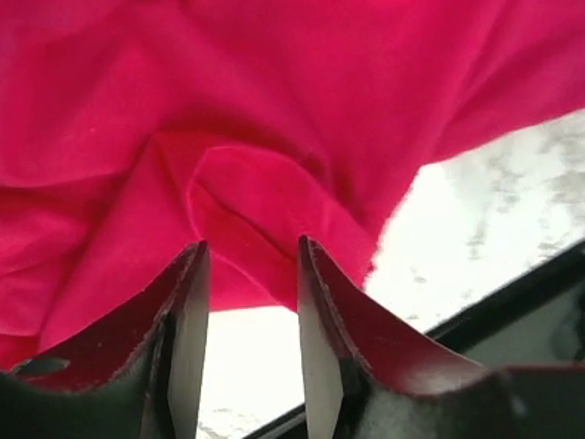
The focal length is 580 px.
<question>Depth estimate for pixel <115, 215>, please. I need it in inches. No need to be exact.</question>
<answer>8 inches</answer>
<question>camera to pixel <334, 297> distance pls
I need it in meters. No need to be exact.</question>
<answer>0.11 meters</answer>
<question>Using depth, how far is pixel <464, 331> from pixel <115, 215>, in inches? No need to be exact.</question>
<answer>10 inches</answer>
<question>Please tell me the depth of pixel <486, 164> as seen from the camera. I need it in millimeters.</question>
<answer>299 millimeters</answer>
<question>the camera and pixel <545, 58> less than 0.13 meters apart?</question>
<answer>nope</answer>
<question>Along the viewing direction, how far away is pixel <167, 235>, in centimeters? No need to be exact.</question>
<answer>21 centimeters</answer>
